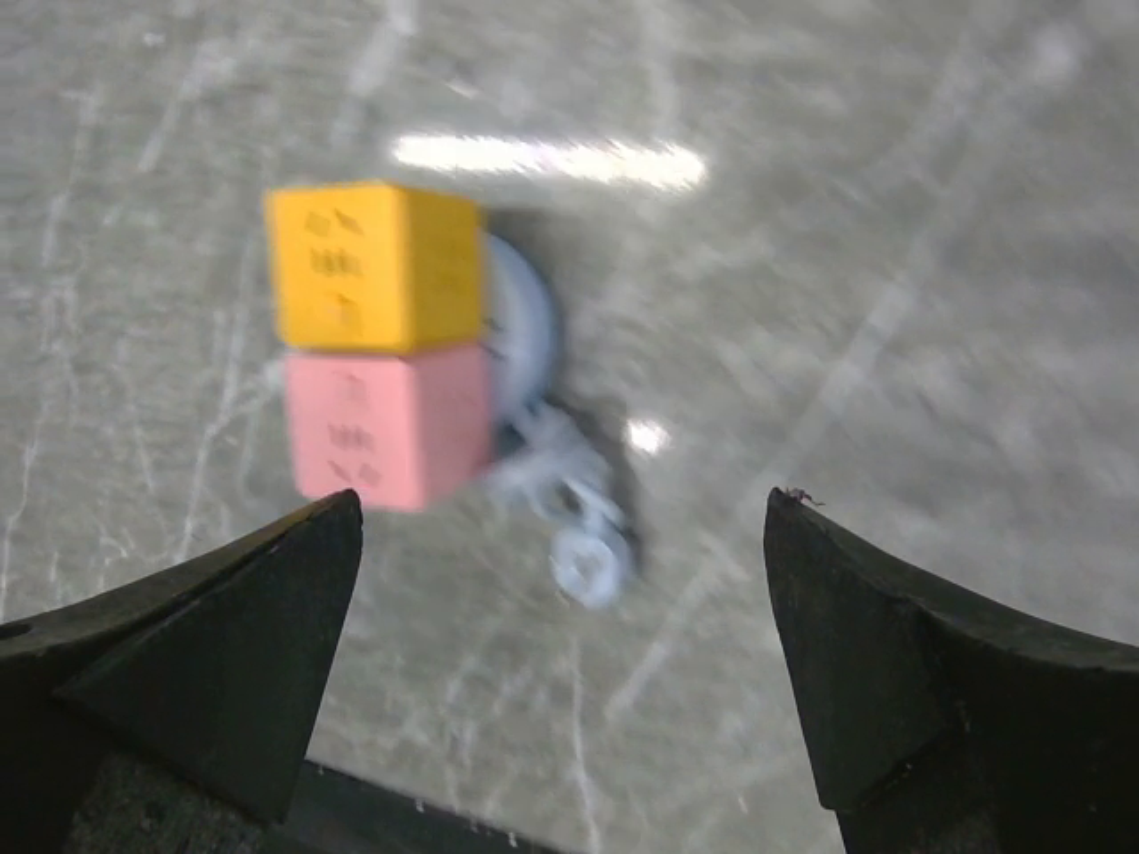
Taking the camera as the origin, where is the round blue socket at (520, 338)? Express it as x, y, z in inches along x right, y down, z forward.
(-1.1, -1.5, 12.4)
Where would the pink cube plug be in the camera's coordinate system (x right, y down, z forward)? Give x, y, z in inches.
(-2.8, 0.1, 10.2)
